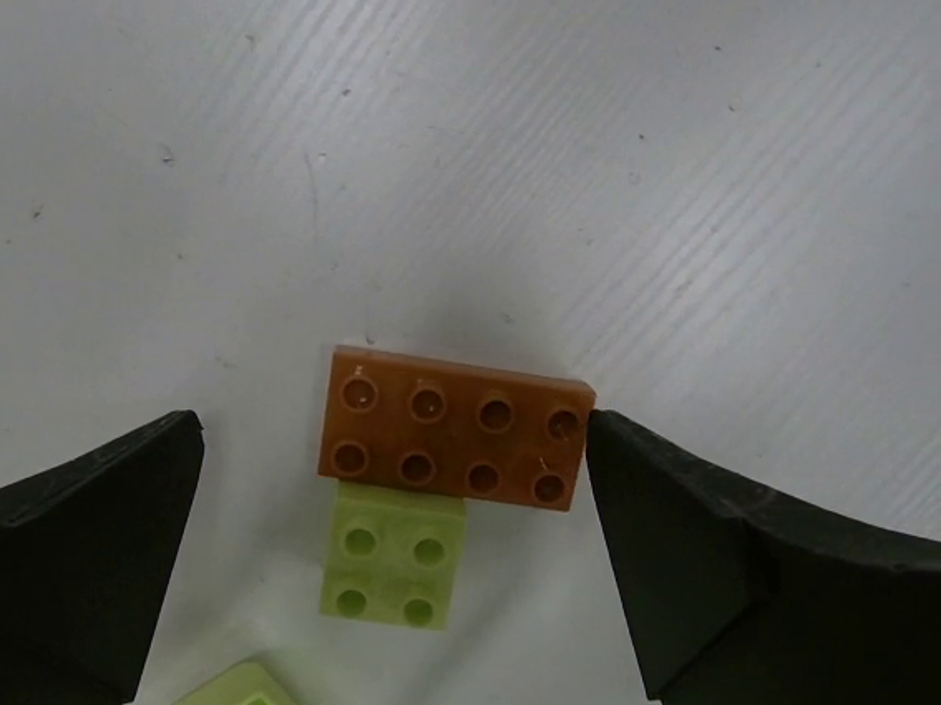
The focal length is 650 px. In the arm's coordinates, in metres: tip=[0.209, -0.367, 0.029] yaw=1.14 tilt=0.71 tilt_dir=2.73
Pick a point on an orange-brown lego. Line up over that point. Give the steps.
Orange-brown lego: pixel (415, 423)
Going straight down, the gripper lands at: (390, 420)
Error right in the image ≈ 0.006 m
Error up in the image ≈ -0.001 m
Image right, in the arm's axes = (cos(yaw), sin(yaw)) = (cos(1.14), sin(1.14)) = (0.418, 0.909)
Image up, in the arm's axes = (-sin(yaw), cos(yaw)) = (-0.909, 0.418)
Move = error right × image right + error up × image up = 0.006 × (0.418, 0.909) + (-0.001) × (-0.909, 0.418) = (0.003, 0.005) m
New position = tip + move = (0.209, -0.367) + (0.003, 0.005) = (0.212, -0.362) m
Length of the move = √(0.003² + 0.005²) = 0.006 m
Lined up before moving (within 0.02 m)? 0.006 < 0.02, so yes
